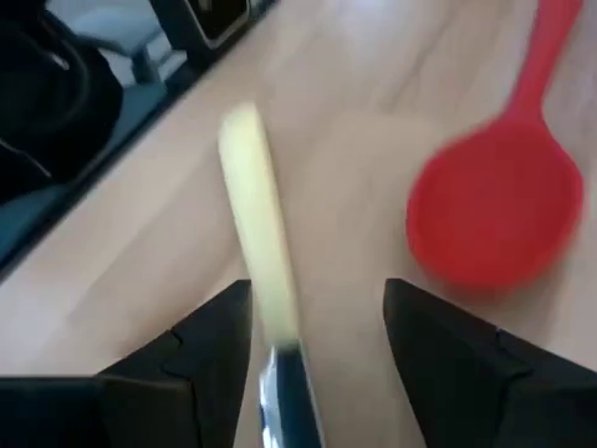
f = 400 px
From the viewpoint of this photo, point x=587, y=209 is 134 mm away.
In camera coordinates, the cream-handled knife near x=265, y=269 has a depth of 138 mm.
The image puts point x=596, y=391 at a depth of 46 mm.
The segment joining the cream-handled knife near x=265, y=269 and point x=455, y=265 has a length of 60 mm.
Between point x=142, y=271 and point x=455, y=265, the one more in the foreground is point x=455, y=265.
